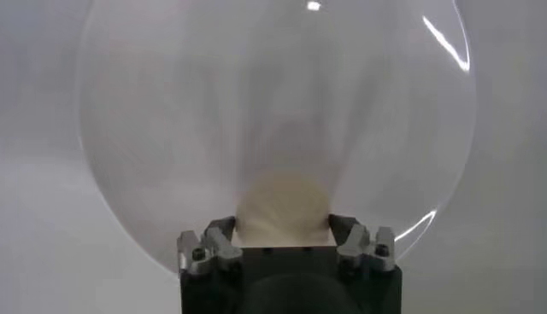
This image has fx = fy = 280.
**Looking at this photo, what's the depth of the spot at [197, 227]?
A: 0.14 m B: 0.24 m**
B

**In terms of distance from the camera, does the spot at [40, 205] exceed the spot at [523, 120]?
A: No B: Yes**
A

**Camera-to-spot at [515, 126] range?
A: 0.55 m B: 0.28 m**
B

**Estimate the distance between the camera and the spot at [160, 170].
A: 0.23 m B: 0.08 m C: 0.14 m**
A

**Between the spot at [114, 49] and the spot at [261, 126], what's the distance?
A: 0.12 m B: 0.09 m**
A

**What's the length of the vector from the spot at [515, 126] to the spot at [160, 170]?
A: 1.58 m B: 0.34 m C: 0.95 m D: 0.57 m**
B

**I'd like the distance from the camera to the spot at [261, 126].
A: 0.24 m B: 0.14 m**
A

